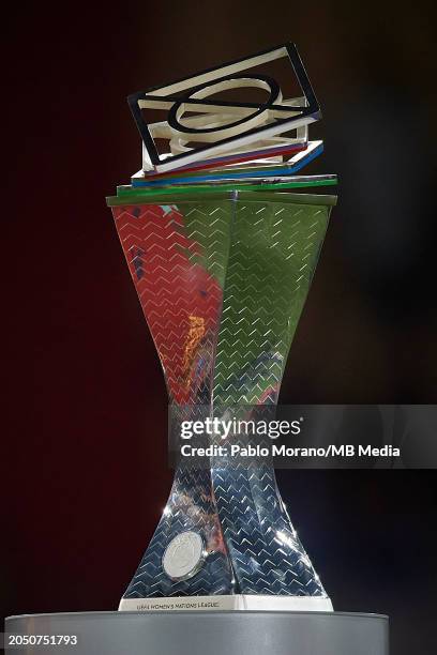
Is the circular medallion on trophy's width under 0.09m? Write 1 for yes and 0 for no. 1
